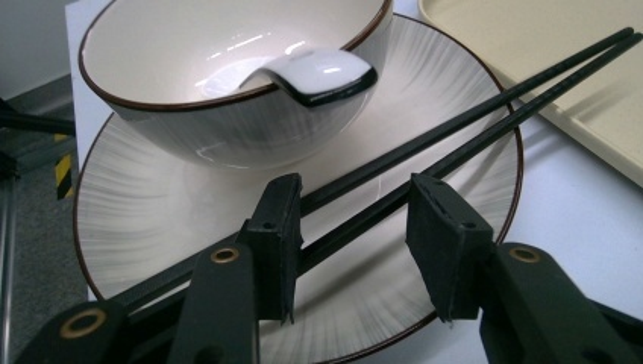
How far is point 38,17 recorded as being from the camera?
39.81 inches

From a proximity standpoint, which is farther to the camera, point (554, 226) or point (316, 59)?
point (554, 226)

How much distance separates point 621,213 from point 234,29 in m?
0.188

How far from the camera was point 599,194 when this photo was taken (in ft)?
0.439

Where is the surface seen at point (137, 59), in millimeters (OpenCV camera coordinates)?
(-76, -50, 134)

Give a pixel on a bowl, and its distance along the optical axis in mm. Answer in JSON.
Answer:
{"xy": [229, 78], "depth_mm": 160}

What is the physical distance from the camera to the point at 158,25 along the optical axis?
14.3cm

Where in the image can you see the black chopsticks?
(463,153)

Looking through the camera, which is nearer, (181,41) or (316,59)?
(316,59)

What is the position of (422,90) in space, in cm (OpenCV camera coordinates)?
(5.0, -4.6, 16.5)

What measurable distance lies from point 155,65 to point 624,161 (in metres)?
0.196

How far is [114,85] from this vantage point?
11.6cm

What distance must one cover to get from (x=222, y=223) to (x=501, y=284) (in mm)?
116

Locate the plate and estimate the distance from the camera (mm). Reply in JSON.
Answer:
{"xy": [153, 220], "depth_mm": 149}

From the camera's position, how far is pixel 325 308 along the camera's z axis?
11.7cm

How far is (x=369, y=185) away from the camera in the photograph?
14.6cm

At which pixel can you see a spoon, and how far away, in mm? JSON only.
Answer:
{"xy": [326, 72], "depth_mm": 67}

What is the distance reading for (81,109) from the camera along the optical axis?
0.219 m

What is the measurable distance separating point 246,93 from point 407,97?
0.103 meters

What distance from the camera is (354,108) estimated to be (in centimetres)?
11.8

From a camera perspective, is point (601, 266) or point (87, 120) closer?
point (601, 266)
